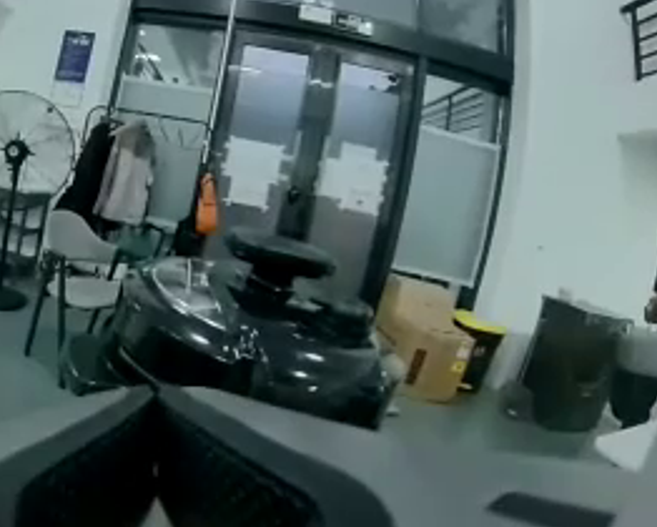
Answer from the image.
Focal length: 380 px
Q1. Quick one: depth of point [342, 196]?
a: 3.32 metres
b: 33.74 metres
c: 15.58 metres
d: 7.19 metres
A1. a

Q2. Quick one: depth of point [226, 189]?
a: 1.59 metres
b: 0.82 metres
c: 0.42 metres
d: 3.08 metres
A2. d

Q3. Could you check if point [144, 124] is closer to the camera than 1 metre?
a: Yes
b: No
A3. b

Q4. Compare the depth of point [6, 327] and point [417, 79]. Which is farther?
a: point [6, 327]
b: point [417, 79]
A4. b

Q5. Can you see whether point [247, 23] or point [457, 169] is farther from the camera?
a: point [247, 23]
b: point [457, 169]
A5. b

Q6. Tell me how far it is between point [247, 23] and point [417, 79].
a: 0.86 metres
b: 1.55 metres
A6. b

Q7. I need the actual distance from point [457, 169] to point [342, 196], not the on-screen one.
a: 0.73 metres
b: 1.12 metres
A7. b

Q8. What is the distance between point [226, 189] and point [6, 327], measured point to point?
a: 0.77 metres
b: 1.25 metres
c: 2.03 metres
A8. c

